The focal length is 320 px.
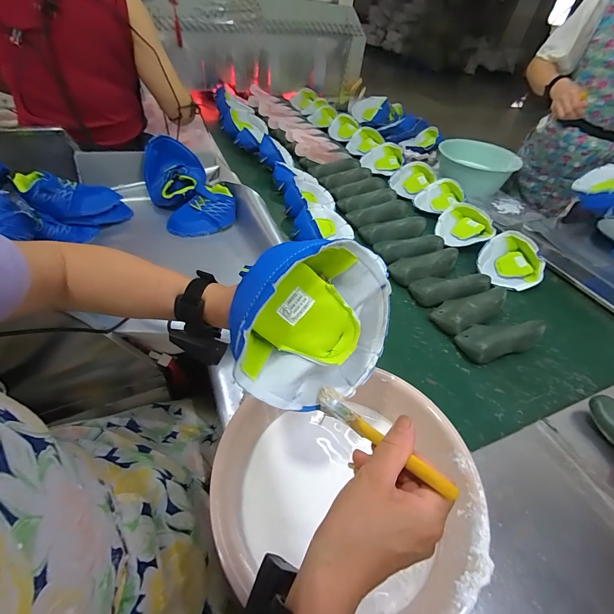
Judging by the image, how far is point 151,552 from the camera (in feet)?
1.14

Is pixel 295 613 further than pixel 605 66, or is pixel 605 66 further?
pixel 605 66

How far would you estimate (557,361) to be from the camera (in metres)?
0.75

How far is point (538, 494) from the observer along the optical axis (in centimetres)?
49.9

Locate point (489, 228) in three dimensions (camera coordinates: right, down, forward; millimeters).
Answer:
(594, -256, 1052)

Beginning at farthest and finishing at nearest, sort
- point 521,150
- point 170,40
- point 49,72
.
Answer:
point 170,40 → point 521,150 → point 49,72

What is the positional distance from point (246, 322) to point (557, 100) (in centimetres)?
127.4

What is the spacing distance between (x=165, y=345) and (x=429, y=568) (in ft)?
1.58

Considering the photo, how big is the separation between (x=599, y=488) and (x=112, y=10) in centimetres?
138.9

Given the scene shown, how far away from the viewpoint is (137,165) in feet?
3.00

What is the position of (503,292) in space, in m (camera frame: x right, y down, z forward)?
(0.497, -0.037, 0.817)

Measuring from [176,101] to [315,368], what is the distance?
1.00 metres

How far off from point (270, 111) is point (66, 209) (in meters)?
1.25

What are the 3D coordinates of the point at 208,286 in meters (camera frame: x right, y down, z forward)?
(-0.112, -0.023, 0.366)

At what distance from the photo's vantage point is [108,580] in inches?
10.01

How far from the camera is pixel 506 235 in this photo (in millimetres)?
967

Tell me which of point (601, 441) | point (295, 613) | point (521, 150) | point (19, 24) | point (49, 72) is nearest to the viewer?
point (295, 613)

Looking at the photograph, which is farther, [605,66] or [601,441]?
[605,66]

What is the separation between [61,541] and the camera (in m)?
0.23

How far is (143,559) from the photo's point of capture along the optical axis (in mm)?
333

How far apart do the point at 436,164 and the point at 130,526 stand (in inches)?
65.07

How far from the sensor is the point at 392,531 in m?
0.21

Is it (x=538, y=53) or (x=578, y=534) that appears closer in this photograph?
(x=578, y=534)
